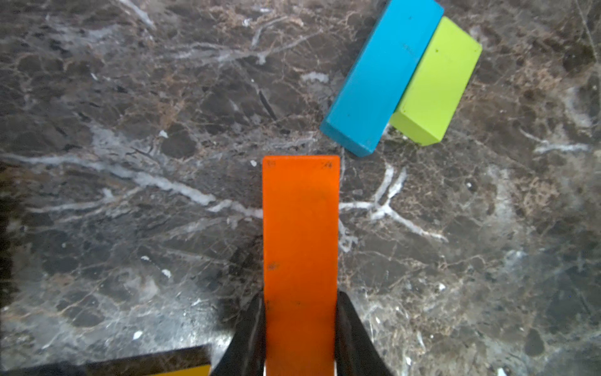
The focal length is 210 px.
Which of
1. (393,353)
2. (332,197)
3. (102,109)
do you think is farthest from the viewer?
(393,353)

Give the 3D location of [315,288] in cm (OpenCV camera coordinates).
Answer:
(0.8, 3.9, 8.3)

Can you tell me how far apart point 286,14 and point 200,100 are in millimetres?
67

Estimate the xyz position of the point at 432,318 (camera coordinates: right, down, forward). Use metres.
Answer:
(0.083, 0.077, 0.127)

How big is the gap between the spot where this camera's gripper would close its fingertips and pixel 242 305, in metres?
0.032

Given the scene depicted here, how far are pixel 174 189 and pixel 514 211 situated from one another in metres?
0.210

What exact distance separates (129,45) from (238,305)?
0.134 meters

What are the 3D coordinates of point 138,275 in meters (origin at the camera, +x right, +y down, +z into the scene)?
(-0.076, 0.043, 0.102)

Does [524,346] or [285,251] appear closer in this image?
[285,251]

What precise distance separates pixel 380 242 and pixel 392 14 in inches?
4.64

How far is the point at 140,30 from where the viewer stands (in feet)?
0.347

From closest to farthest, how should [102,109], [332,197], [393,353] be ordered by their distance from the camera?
1. [332,197]
2. [102,109]
3. [393,353]

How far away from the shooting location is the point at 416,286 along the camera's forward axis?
12.6 centimetres

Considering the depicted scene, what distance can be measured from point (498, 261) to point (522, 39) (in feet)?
0.470

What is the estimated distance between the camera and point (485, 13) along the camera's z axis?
5.56 inches

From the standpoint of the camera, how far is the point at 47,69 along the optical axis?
0.099 m

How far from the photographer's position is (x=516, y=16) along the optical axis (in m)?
0.145

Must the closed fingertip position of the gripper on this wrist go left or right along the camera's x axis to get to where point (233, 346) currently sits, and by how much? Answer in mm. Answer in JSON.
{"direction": "left", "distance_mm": 19}

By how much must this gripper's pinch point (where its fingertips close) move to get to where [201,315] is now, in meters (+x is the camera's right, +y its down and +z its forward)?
(-0.047, 0.012, 0.011)

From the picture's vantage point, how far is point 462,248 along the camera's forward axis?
13.2cm

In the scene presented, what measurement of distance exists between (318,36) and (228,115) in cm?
6.8

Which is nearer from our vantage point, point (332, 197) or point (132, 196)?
point (332, 197)

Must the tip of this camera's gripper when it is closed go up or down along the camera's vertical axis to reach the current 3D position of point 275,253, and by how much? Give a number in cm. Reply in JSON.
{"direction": "up", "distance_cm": 2.5}

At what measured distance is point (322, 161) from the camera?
0.079 metres

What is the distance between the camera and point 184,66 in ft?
0.356

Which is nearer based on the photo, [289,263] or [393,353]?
[289,263]

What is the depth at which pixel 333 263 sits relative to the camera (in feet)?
0.271
